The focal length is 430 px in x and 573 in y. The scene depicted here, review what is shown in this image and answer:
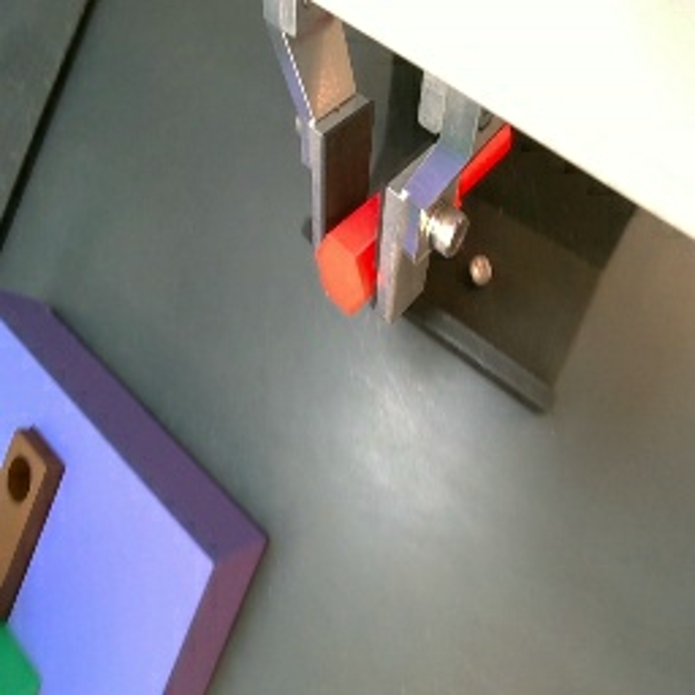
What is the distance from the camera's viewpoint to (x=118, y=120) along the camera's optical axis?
315 millimetres

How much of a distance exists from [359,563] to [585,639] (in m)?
0.105

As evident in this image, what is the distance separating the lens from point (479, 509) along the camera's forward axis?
20.6 cm

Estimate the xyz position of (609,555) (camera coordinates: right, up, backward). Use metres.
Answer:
(0.120, -0.068, -0.186)

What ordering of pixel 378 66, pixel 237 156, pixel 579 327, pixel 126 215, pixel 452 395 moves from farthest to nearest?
pixel 126 215, pixel 237 156, pixel 378 66, pixel 452 395, pixel 579 327

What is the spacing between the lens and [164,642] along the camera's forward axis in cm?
19.6

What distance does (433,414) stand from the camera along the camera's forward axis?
0.218 meters

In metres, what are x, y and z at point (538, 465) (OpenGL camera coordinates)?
(0.094, -0.041, -0.199)

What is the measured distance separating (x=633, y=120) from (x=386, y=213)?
0.220 ft

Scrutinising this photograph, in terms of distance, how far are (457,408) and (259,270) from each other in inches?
5.20

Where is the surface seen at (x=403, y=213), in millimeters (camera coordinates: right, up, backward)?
(17, 28, -116)

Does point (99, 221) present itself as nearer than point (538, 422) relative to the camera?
No

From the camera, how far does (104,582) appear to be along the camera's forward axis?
0.211 m

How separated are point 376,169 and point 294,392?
10.4 cm

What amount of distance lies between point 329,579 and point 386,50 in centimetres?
22.7

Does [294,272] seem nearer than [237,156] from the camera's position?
Yes

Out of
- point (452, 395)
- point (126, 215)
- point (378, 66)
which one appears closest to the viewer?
point (452, 395)

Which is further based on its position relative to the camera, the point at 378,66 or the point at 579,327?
the point at 378,66

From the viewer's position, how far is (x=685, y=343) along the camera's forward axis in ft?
0.606

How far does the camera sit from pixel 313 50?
122 mm

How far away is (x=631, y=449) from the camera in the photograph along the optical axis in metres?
0.188

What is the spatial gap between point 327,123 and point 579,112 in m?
0.081

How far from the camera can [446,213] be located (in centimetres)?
11.4
